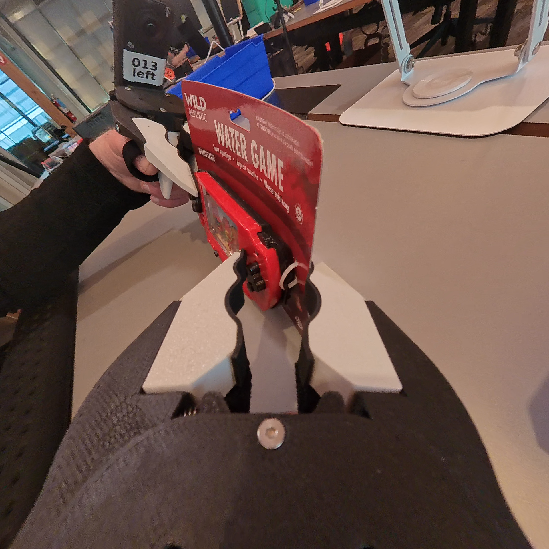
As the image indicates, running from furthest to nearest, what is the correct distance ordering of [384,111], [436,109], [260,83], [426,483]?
[260,83]
[384,111]
[436,109]
[426,483]

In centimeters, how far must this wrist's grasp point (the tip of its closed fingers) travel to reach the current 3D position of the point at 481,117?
27.6

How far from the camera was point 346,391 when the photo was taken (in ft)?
0.209

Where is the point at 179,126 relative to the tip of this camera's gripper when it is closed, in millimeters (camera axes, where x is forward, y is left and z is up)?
(101, 106, 148)

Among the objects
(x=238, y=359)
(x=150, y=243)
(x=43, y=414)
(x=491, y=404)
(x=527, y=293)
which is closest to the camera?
(x=238, y=359)

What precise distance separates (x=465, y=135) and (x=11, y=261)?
0.548 metres

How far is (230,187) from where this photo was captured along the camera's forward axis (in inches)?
6.90

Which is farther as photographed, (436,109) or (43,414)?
(436,109)

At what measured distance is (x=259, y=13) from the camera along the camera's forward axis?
2295 mm

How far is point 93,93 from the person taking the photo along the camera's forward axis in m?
4.908

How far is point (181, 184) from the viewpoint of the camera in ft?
0.668

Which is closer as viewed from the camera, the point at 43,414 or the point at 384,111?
the point at 43,414

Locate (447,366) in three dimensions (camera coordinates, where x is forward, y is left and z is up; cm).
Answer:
(13.8, -10.4, -5.5)

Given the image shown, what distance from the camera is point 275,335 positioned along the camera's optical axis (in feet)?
0.645

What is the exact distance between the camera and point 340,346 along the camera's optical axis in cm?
7.4

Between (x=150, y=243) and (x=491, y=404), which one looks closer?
(x=491, y=404)

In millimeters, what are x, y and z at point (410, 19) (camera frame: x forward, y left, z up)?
(2642, -1557, 2931)

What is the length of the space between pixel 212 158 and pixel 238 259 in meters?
0.113

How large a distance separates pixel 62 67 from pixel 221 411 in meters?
7.303

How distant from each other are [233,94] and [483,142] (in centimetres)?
24.8

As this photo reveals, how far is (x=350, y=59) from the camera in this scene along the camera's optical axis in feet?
6.631

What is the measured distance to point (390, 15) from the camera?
0.285 metres

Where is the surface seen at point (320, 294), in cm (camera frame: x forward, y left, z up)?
(9.6, -1.9, -0.8)

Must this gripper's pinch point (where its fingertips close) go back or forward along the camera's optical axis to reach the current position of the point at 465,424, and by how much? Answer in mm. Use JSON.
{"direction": "back", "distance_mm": 97}

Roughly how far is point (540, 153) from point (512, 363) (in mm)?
189

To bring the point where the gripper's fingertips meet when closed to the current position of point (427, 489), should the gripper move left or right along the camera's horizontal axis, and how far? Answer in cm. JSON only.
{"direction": "right", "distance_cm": 2.7}

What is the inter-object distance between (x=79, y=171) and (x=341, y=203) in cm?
31.5
